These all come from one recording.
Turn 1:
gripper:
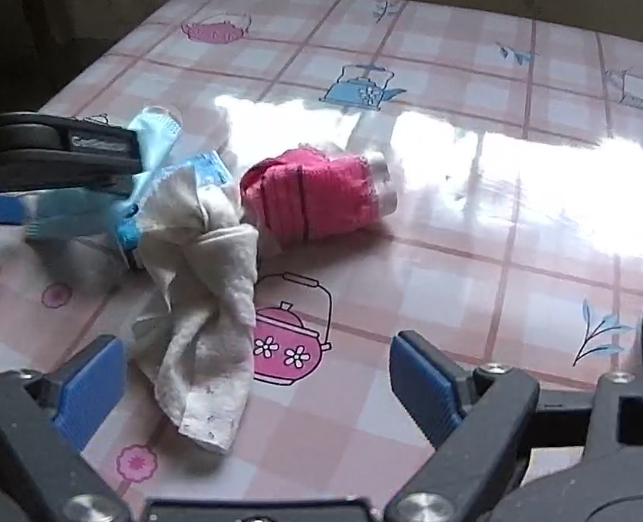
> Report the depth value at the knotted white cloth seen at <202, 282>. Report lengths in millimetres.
269
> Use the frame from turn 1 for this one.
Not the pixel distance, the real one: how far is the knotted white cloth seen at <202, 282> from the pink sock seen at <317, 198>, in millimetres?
78
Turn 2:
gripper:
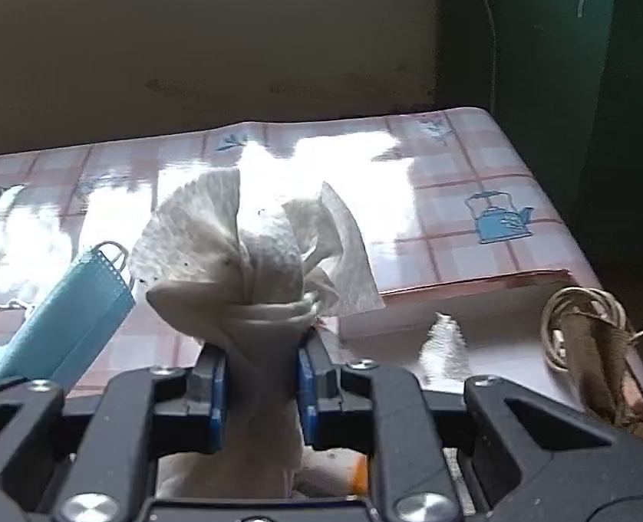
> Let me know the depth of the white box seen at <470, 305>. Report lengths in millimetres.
389
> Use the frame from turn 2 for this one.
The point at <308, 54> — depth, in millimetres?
1172
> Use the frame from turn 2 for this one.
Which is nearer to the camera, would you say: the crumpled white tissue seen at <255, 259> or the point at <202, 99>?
crumpled white tissue seen at <255, 259>
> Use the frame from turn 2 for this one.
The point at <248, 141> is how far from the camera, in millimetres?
590
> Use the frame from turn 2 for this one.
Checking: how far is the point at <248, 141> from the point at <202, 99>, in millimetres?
663
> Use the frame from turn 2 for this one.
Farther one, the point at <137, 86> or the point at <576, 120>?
point at <137, 86>
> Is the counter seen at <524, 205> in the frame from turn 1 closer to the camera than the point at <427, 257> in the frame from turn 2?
yes
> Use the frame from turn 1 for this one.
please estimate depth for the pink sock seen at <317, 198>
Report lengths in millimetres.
303
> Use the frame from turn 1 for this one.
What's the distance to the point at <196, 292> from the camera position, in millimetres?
269
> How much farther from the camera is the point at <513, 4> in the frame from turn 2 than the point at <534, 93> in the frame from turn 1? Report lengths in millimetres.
413
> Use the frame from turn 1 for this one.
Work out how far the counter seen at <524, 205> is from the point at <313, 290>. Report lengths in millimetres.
142
